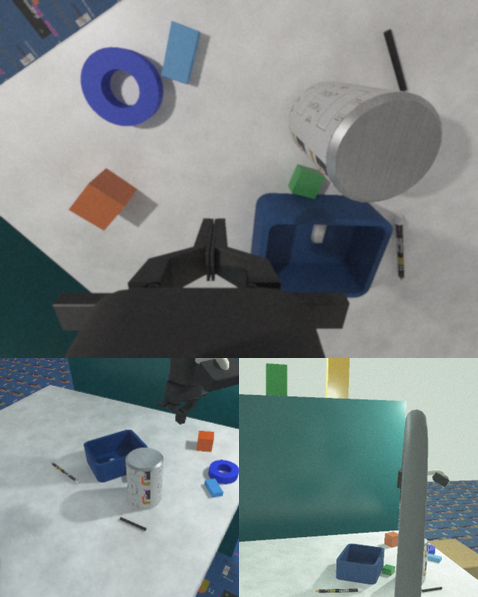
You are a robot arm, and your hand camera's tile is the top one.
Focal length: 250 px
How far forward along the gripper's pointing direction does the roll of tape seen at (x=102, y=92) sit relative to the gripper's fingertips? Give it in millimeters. 111
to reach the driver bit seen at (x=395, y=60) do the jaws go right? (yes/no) Yes.
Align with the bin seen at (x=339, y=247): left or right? right
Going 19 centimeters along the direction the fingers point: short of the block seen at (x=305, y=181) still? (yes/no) No.
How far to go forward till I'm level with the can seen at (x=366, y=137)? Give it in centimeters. 2.7
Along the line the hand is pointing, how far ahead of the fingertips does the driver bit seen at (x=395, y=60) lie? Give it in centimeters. 13.2
